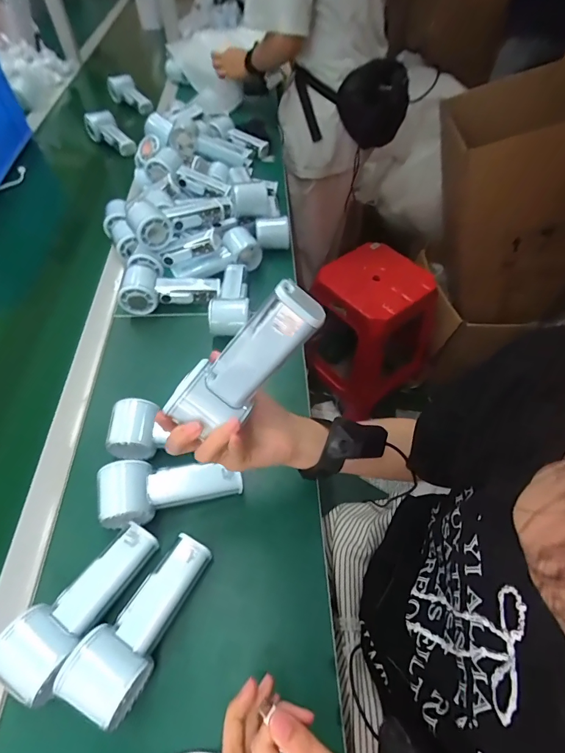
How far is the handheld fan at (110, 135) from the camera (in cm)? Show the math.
Edge pixels: (90, 112), (126, 157)
Actual span: about 13.9 cm
Span in the image = sqrt((126 - 90)^2 + (157 - 112)^2) = 58 px
Focal length: about 390 px
Distance = focal length * actual span / span in the image = 390 * 13.9 / 58 = 93.5 cm
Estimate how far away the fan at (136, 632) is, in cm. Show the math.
Edge pixels: (199, 542), (79, 711)
Actual span: about 19.1 cm
Span in the image = sqrt((199 - 79)^2 + (711 - 542)^2) = 207 px
Distance = focal length * actual span / span in the image = 390 * 19.1 / 207 = 36.0 cm
